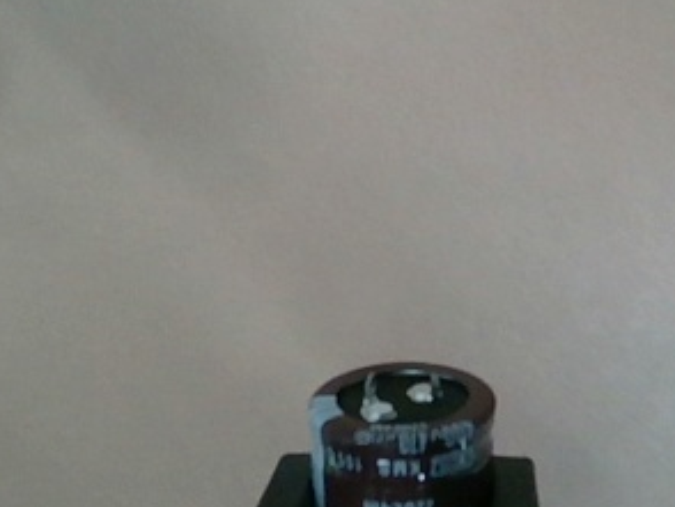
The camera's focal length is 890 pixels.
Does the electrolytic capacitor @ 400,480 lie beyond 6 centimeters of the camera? Yes.
